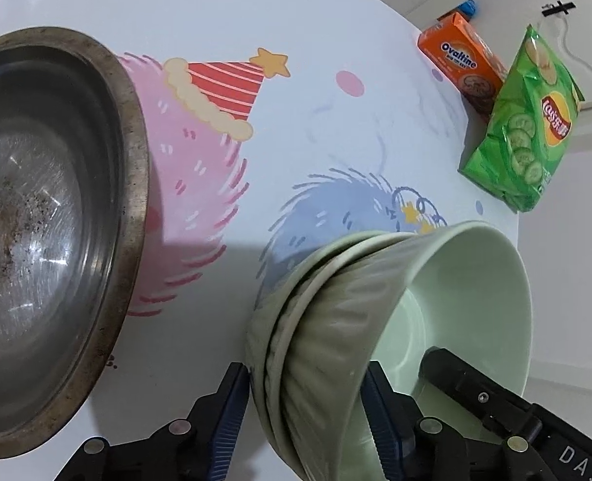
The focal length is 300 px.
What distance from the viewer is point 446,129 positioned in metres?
0.253

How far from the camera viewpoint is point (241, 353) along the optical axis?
0.152 meters

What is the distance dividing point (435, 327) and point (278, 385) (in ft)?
0.291

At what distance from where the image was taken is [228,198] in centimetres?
15.9

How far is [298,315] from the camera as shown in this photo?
0.095 m

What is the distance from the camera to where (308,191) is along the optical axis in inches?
7.10

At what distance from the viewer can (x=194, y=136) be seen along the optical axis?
0.508ft

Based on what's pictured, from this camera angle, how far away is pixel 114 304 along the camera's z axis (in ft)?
0.273

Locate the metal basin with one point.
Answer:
[24, 242]

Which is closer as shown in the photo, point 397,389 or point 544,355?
point 397,389

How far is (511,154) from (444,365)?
8.66 inches

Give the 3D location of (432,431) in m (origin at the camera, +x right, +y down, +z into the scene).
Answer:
(0.038, 0.051, 0.064)

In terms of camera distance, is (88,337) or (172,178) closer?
(88,337)

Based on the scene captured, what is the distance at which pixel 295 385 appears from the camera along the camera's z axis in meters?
0.085

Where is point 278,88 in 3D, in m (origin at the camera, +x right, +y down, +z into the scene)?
(-0.012, -0.100, 0.181)

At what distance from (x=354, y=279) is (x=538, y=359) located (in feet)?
3.304

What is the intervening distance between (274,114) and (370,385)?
6.25 inches

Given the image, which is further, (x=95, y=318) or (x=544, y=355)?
(x=544, y=355)
